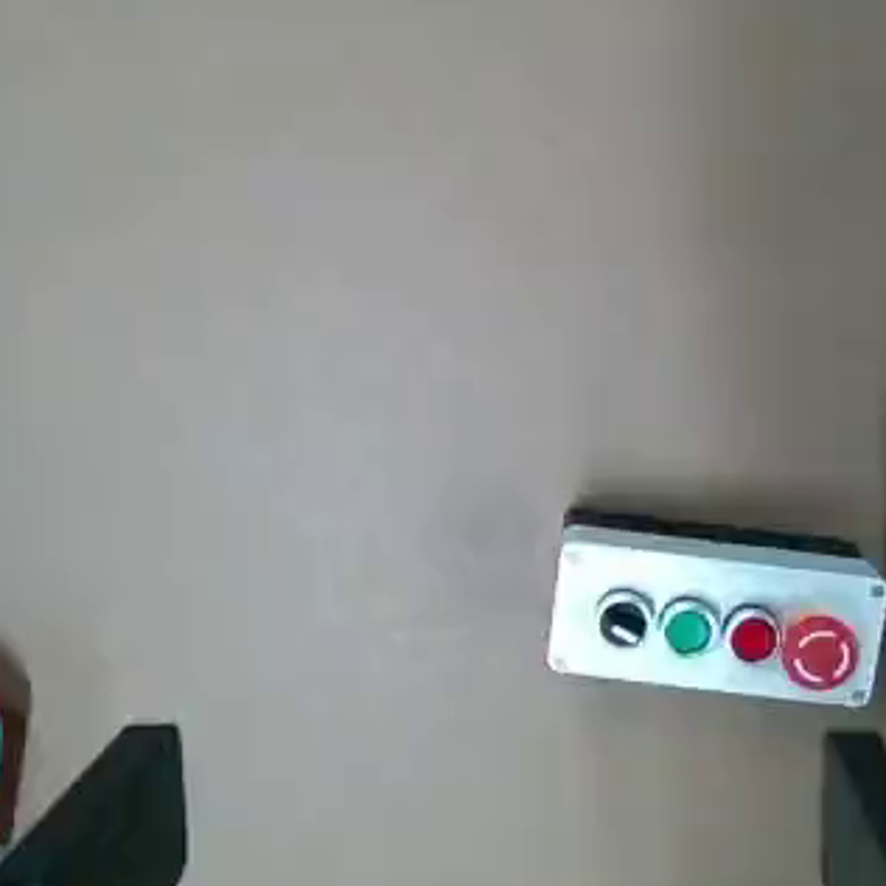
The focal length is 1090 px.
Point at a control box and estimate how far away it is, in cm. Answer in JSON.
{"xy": [665, 604], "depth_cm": 56.0}
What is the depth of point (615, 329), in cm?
60.6
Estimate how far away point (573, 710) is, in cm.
64.3
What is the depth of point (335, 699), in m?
0.643
